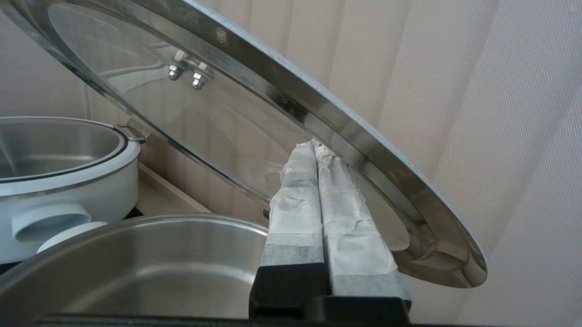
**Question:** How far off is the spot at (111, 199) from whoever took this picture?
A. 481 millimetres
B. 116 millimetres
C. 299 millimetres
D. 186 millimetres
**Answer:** A

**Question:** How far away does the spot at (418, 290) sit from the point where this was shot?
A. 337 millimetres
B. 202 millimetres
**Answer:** A

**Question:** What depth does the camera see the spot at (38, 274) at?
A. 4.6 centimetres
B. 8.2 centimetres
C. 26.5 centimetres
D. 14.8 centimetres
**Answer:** C

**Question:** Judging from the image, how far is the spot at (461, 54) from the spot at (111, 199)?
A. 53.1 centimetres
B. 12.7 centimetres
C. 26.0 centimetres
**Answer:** A

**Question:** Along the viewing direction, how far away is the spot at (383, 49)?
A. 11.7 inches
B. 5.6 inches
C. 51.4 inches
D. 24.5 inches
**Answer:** A

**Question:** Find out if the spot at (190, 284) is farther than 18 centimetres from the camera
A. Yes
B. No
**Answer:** A

